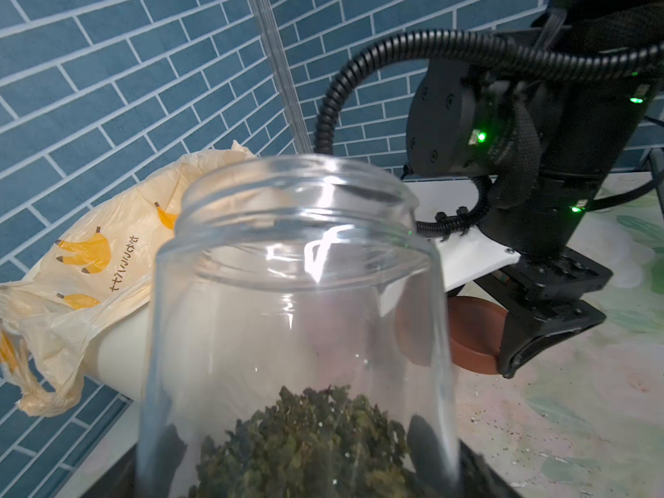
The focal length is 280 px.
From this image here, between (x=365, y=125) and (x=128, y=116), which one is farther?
(x=365, y=125)

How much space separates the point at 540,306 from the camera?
206 mm

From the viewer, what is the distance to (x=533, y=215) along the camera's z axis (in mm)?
197

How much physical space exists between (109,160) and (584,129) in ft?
1.940

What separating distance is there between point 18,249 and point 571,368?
747 millimetres

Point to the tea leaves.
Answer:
(308, 440)

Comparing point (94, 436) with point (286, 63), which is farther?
point (286, 63)

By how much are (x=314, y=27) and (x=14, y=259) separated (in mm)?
741

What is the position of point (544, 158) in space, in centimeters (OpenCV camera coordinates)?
(11.7, -4.7, 17.6)

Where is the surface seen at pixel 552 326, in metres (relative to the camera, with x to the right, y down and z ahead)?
(0.142, 0.048, 0.199)

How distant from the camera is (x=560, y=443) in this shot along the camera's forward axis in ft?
1.022

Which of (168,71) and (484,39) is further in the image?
(168,71)

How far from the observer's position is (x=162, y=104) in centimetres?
52.1

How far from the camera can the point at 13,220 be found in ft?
1.127

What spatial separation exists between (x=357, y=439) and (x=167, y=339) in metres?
0.044

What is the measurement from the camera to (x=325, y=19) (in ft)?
2.237

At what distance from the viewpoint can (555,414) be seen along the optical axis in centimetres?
33.1

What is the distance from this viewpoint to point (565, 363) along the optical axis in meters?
0.368
